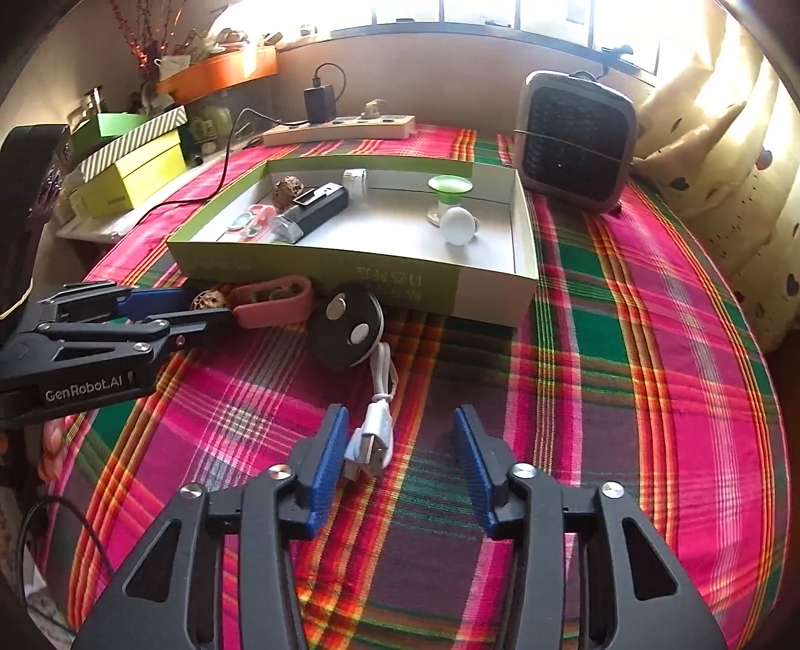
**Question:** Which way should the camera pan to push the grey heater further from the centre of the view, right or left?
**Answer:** Left.

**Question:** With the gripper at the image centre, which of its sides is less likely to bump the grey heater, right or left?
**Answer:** Left.

